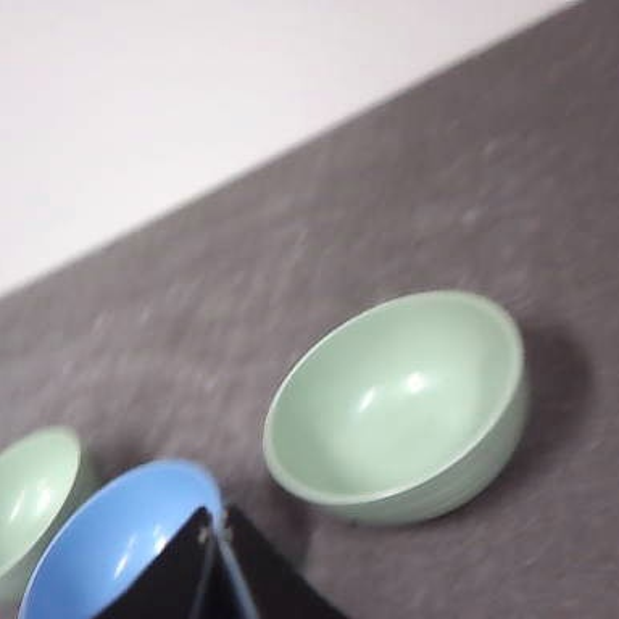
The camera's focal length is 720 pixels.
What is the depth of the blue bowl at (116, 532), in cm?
40.7
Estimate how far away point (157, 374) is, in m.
0.630
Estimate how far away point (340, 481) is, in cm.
39.1
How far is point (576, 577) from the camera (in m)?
0.301
